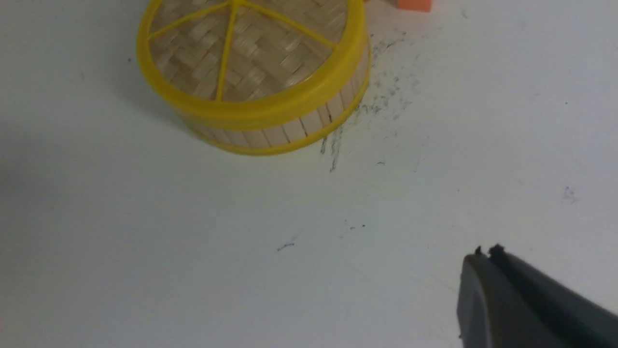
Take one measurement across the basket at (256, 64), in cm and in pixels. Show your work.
Real size ≈ 21.2 cm
Edge pixels: (145, 77), (368, 77)
Size in the image = 368 - 145 = 223 px
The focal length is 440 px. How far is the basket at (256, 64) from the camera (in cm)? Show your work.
Depth = focal length · real size / size in the image = 440 · 21.2 / 223 = 41.8 cm
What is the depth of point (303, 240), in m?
0.41
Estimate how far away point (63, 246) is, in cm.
45.9
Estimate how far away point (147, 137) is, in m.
0.49
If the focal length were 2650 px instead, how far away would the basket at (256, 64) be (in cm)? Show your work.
Depth = focal length · real size / size in the image = 2650 · 21.2 / 223 = 251.9 cm
